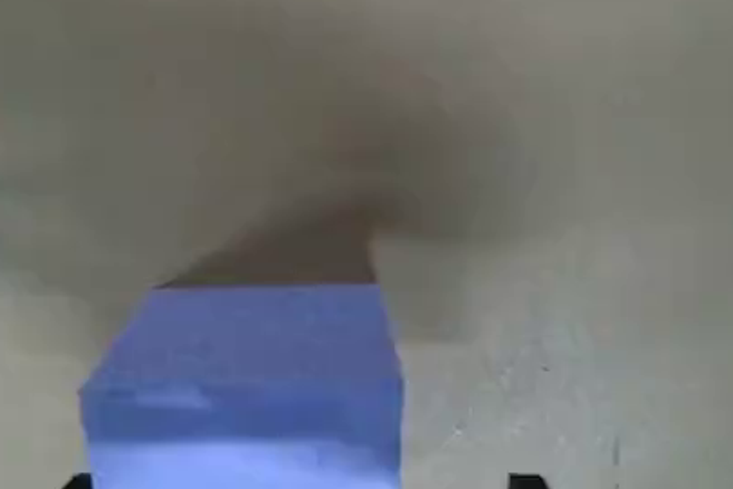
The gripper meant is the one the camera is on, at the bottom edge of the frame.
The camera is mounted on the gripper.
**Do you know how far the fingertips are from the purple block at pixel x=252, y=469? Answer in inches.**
1.4 in

